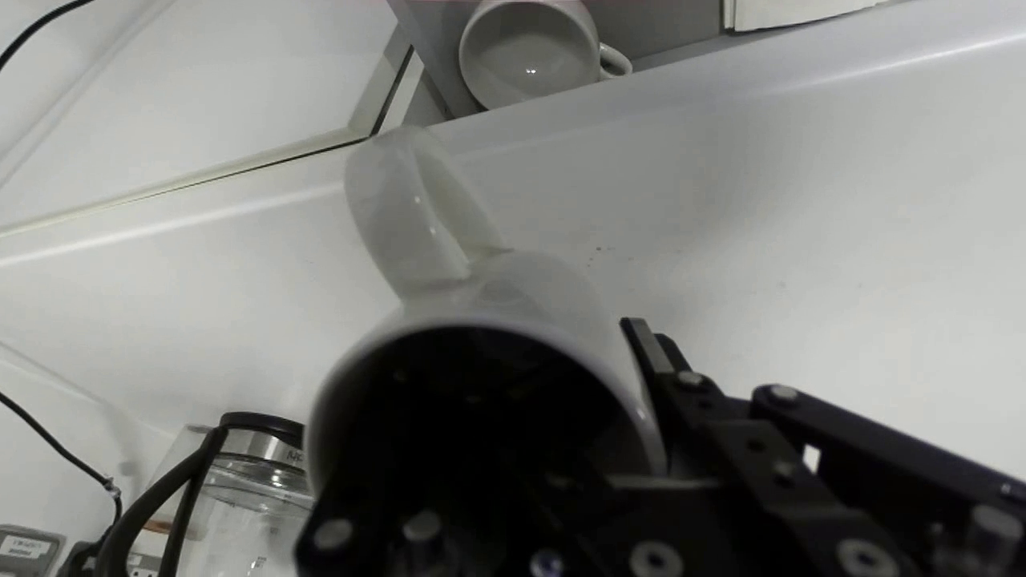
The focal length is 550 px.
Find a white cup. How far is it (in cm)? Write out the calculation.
Location: (532, 50)
Edge pixels: (459, 61), (595, 27)
Apparent span = sqrt((595 - 459)**2 + (61 - 27)**2) = 140 px
True span ~ 9.6 cm
Depth = focal length * true span / apparent span = 550 * 9.6 / 140 = 37.7 cm
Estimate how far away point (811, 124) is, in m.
0.22
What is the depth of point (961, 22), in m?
0.19
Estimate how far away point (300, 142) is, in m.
0.36
